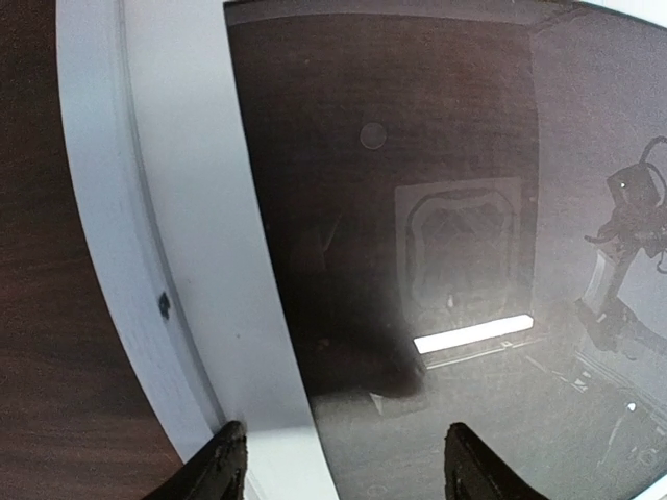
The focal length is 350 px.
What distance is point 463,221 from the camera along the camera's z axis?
0.093 meters

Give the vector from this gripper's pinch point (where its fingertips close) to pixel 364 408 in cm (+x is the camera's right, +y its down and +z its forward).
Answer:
(0.6, -0.5, 1.3)

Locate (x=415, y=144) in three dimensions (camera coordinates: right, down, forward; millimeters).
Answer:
(19, -30, 86)

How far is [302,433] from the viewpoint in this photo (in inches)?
4.02

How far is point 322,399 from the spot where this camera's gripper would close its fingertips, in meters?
0.016

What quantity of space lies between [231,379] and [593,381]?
143 mm

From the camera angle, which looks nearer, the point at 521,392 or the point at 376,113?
the point at 376,113

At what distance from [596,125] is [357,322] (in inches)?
3.98

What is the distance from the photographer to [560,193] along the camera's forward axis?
0.308 feet

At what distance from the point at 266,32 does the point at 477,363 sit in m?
0.116

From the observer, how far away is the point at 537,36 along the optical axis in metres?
0.080

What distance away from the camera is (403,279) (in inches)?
3.76

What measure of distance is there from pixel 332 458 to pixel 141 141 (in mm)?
116

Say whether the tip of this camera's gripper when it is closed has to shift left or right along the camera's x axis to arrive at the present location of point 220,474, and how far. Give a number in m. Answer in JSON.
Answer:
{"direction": "left", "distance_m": 0.031}

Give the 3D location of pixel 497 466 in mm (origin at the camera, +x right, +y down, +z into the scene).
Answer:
(36, 47, 66)

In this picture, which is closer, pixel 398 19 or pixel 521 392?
pixel 398 19

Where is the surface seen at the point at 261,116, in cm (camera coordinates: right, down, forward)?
(-2.0, -3.6, 8.0)

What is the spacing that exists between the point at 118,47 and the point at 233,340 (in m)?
0.087

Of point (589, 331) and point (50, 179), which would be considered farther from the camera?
point (589, 331)

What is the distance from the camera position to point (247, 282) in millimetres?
87

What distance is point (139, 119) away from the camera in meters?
0.074

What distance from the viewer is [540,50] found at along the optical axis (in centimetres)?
8.1

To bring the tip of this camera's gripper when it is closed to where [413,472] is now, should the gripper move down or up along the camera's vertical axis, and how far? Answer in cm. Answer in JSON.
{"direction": "down", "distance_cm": 2.9}

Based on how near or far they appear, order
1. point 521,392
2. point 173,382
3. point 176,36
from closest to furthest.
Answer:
point 176,36 < point 173,382 < point 521,392

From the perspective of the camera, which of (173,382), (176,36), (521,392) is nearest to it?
(176,36)

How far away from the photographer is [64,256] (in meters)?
0.083

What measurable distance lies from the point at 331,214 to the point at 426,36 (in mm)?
55
